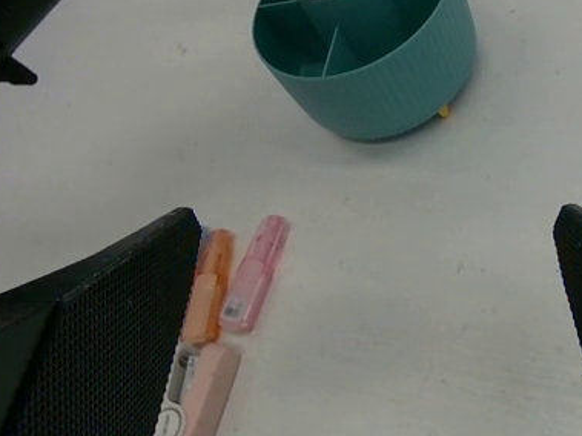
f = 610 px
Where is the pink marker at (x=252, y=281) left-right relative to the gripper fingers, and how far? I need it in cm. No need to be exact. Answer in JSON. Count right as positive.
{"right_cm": -9}

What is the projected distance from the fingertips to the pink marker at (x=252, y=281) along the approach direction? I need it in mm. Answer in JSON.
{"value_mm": 107}

